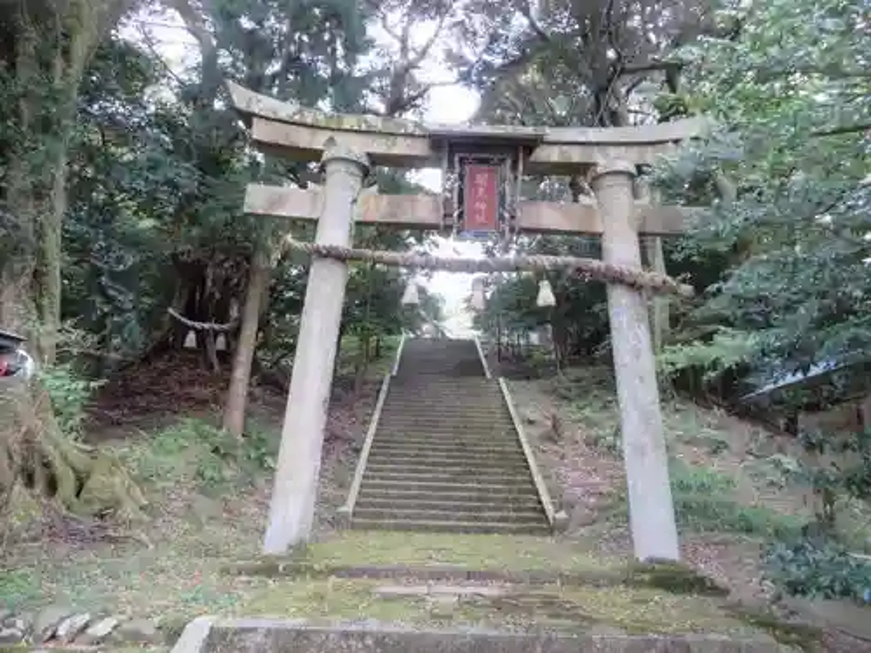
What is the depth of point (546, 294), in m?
8.531
